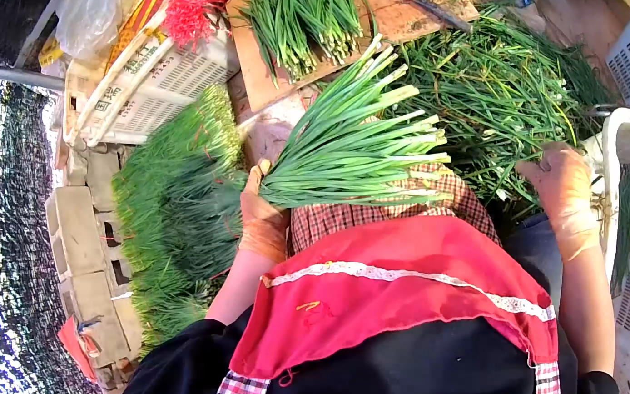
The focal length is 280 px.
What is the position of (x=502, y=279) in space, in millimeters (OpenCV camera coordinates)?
(139, 58, 166)

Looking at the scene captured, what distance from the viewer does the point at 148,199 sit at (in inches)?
39.66

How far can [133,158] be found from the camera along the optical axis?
101.4 cm

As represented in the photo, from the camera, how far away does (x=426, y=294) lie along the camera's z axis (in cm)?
14.4

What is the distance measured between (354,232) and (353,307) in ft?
0.26

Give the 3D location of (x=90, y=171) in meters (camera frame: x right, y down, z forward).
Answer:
(-1.062, -0.139, 1.009)

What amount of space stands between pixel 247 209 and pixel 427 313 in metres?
0.31

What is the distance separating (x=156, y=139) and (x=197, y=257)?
0.50m

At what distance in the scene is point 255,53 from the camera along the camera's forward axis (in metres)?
0.60

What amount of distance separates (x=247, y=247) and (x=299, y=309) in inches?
8.85

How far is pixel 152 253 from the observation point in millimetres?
1005

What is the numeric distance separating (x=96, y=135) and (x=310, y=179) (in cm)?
87.8

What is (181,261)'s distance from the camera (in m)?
0.97

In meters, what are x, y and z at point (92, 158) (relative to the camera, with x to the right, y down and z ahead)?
(-1.055, -0.205, 1.013)

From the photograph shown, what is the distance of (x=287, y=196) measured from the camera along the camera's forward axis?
14.20 inches

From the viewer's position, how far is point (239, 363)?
138mm

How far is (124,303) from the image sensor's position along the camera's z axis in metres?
0.98

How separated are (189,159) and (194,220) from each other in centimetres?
21.3
